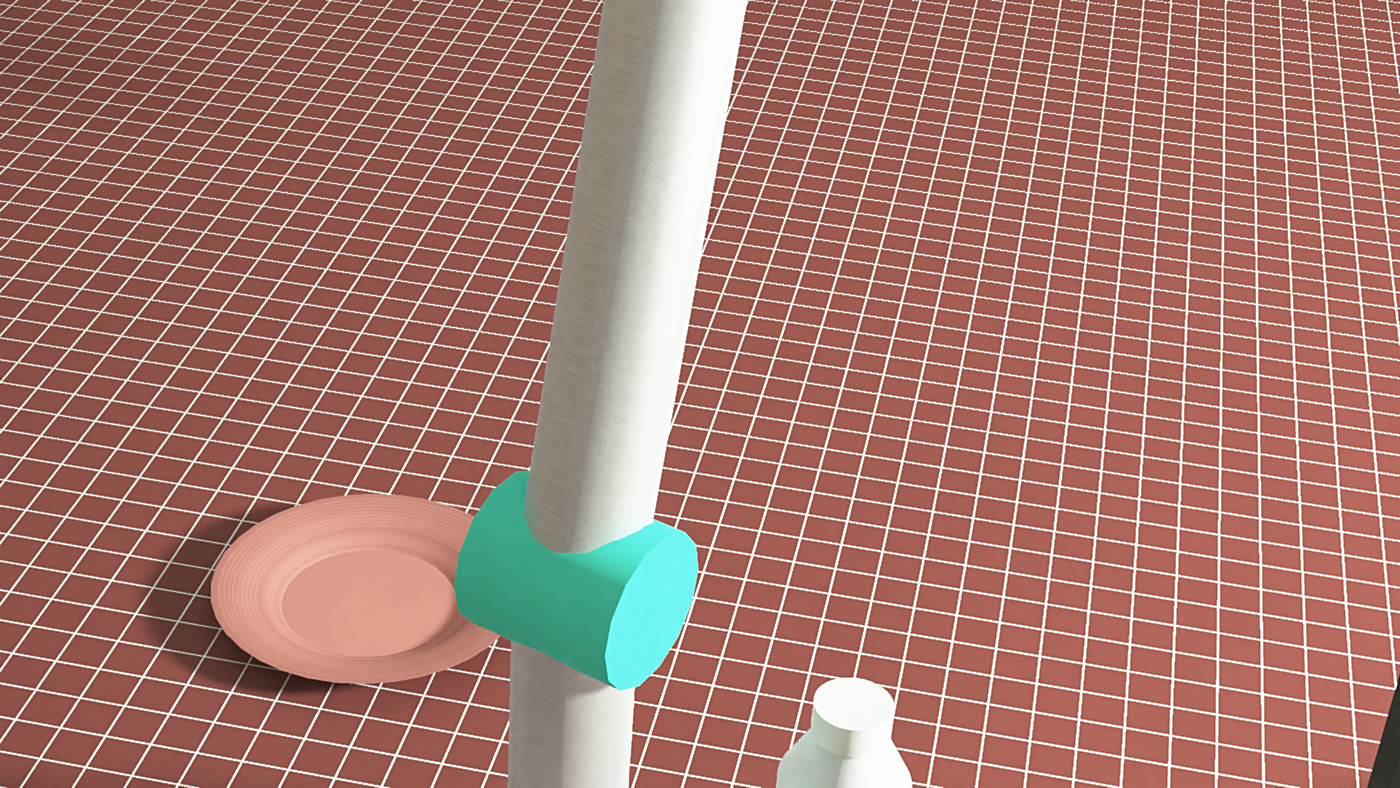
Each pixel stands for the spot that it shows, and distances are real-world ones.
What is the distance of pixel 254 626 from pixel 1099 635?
39.5 cm

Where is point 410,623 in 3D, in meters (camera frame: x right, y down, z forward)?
(-0.134, 0.106, 1.073)

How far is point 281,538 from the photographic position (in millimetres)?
1109

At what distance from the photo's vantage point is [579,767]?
0.848m

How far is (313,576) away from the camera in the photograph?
43.25 inches

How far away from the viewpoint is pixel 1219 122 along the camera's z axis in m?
1.595

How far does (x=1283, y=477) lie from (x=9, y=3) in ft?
3.112

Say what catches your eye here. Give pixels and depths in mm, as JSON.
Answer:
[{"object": "plate", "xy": [350, 590], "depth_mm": 1091}]

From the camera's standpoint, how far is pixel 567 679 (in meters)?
0.825

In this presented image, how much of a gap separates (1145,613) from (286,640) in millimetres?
408

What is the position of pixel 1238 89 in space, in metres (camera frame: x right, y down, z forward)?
(0.381, -0.215, 1.643)

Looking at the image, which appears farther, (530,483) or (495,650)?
(495,650)

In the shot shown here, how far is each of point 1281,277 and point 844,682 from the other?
0.644 metres

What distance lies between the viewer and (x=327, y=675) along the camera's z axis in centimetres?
102.3

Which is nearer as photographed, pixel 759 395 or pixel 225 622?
pixel 225 622

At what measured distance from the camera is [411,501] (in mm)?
1137

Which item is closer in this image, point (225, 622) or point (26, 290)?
point (225, 622)

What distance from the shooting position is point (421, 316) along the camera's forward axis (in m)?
1.313
